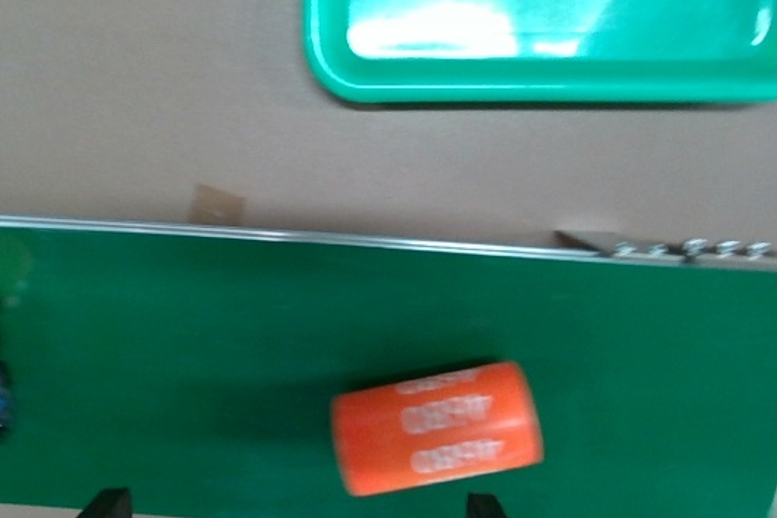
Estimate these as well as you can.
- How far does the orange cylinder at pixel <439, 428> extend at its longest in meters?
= 0.086
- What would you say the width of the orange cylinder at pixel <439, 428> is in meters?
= 0.045
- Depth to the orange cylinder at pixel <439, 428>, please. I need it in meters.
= 0.238
